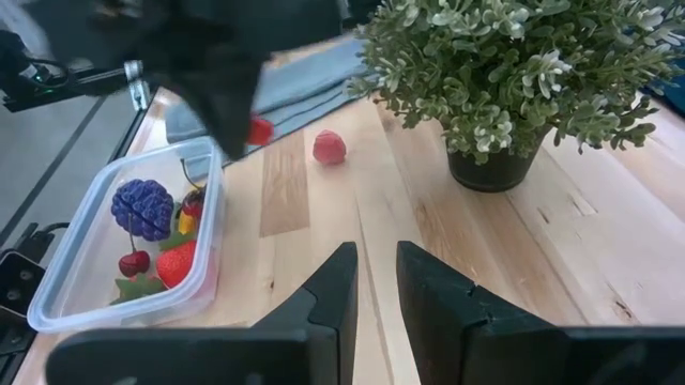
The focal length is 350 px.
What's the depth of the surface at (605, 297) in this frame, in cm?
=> About 21.5 cm from the camera.
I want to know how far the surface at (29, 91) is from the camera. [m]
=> Looks like 0.589 m.
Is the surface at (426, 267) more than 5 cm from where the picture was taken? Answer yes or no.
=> Yes
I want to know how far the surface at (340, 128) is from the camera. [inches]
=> Maybe 15.3 in.
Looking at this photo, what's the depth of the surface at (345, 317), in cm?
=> 6.4 cm.
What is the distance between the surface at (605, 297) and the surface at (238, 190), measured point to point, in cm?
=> Roughly 30.9 cm in a straight line.
